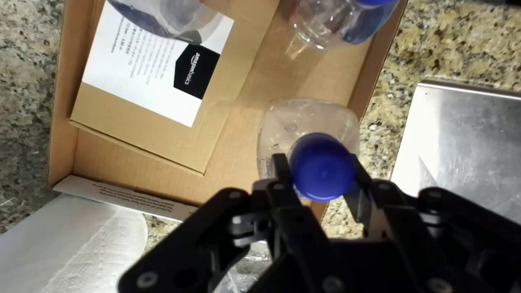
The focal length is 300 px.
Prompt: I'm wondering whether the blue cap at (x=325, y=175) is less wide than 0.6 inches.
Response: No

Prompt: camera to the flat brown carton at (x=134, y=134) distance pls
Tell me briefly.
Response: Depth: 14.1 inches.

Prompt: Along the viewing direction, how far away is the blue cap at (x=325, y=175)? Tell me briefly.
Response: About 5.8 inches.

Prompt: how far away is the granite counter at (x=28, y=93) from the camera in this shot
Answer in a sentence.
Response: The granite counter at (x=28, y=93) sits about 14.3 inches away.

